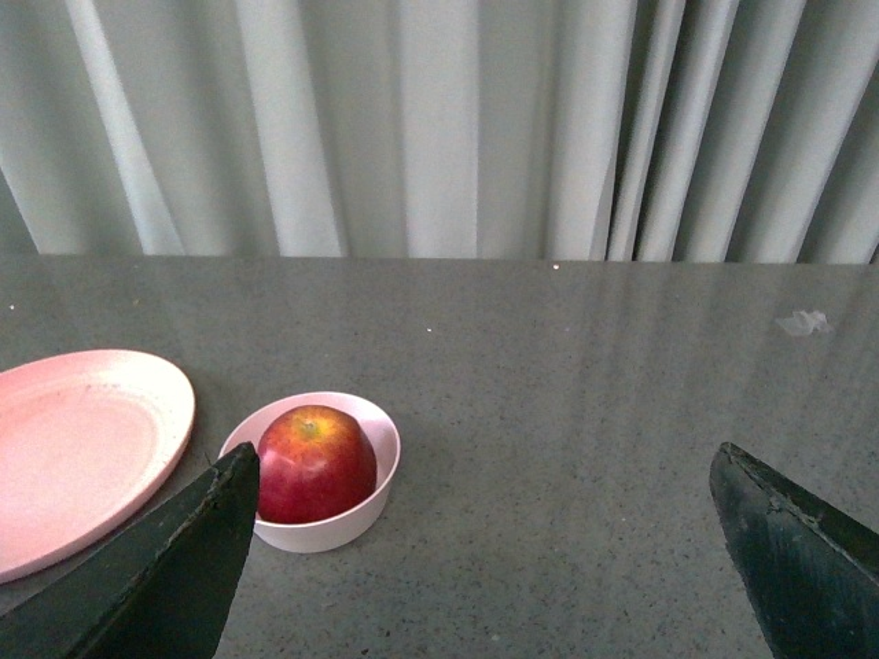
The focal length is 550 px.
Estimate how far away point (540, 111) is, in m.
0.64
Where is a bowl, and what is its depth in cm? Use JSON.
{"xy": [327, 534], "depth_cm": 32.7}
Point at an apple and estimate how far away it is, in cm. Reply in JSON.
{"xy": [316, 453], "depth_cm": 32.6}
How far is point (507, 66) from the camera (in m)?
0.60
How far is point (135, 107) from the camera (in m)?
0.62
